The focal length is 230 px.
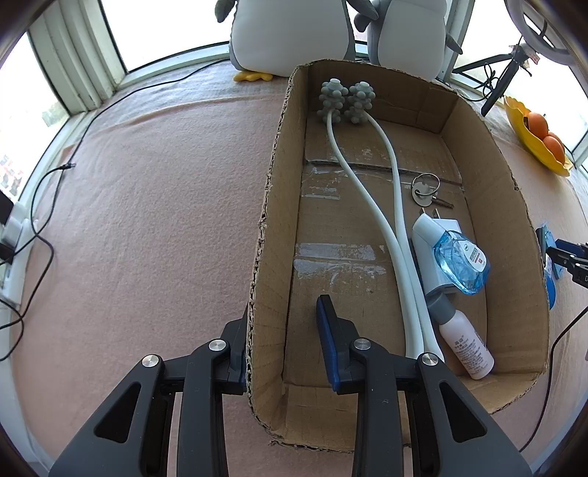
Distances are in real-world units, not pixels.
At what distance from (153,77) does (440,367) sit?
0.544m

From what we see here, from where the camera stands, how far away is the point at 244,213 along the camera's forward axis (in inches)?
6.38

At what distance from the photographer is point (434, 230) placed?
0.109 meters

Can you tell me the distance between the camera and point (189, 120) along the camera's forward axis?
21.5 centimetres

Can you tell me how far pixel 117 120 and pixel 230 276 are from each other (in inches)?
13.29

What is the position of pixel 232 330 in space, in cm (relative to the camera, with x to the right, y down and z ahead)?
(-2.3, 3.4, 8.5)

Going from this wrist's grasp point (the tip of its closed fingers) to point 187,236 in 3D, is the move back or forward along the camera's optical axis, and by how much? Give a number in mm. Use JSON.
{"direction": "forward", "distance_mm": 25}

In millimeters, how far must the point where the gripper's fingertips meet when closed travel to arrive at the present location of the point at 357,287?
42

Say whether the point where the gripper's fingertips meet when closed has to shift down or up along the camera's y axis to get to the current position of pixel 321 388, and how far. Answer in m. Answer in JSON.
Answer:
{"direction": "down", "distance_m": 0.046}

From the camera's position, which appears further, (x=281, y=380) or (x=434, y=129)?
(x=434, y=129)

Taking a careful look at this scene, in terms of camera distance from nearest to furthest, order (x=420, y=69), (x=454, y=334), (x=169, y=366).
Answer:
(x=169, y=366)
(x=454, y=334)
(x=420, y=69)

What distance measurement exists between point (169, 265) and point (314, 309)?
0.105m

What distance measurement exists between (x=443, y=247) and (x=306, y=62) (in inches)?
10.85

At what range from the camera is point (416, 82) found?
5.99 inches

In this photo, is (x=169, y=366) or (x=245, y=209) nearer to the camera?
(x=169, y=366)

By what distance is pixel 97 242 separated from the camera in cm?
15.6

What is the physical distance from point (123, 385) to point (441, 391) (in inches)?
4.14

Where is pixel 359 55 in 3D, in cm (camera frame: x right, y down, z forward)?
(12.2, -33.6, 28.3)

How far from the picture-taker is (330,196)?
0.531ft

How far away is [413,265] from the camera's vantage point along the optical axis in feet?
0.410

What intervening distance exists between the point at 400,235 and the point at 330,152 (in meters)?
0.090

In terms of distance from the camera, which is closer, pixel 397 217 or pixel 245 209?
pixel 397 217

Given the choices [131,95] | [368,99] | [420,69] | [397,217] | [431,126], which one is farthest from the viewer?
[131,95]

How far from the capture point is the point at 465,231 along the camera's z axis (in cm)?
14.9

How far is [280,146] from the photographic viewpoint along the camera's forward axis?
109 mm

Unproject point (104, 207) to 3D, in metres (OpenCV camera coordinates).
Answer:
(-0.188, -0.038, 0.171)

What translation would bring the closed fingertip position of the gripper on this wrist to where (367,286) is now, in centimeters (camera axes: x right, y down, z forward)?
(4.8, -1.0, 0.4)
